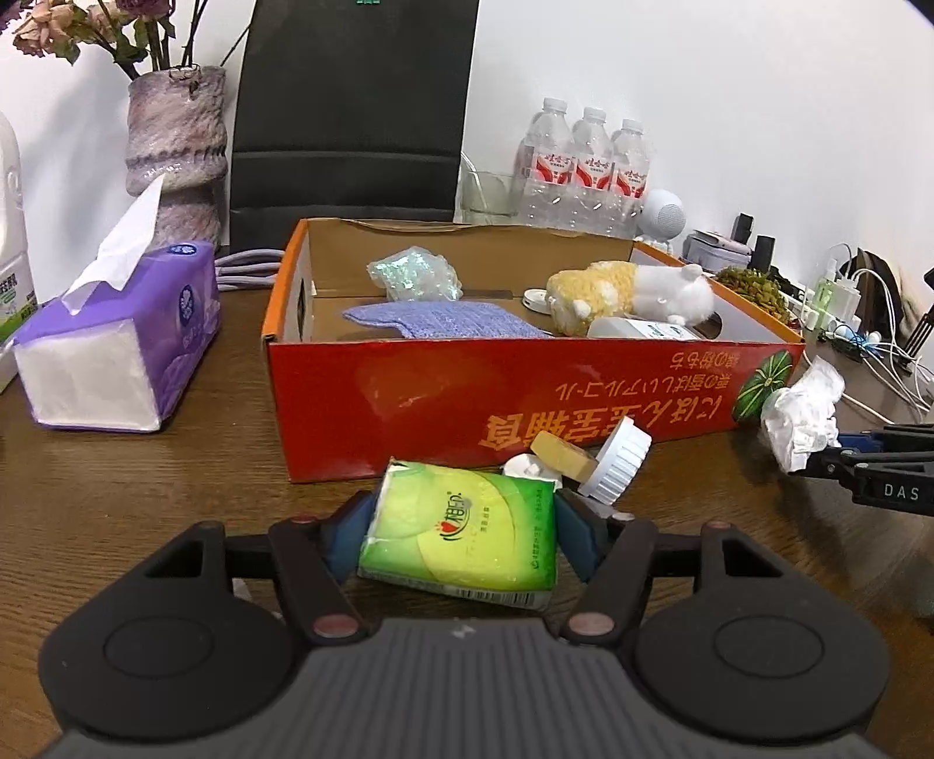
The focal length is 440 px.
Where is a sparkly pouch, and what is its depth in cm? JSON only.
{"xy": [414, 274], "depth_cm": 32.0}
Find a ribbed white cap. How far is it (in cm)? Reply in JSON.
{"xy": [618, 462], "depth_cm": 17.5}
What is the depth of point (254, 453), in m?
0.198
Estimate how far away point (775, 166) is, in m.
0.613
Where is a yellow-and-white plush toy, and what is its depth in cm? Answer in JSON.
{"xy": [630, 288], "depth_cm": 33.1}
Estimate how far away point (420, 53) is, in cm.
36.6
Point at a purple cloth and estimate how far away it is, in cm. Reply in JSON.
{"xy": [449, 318], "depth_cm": 24.1}
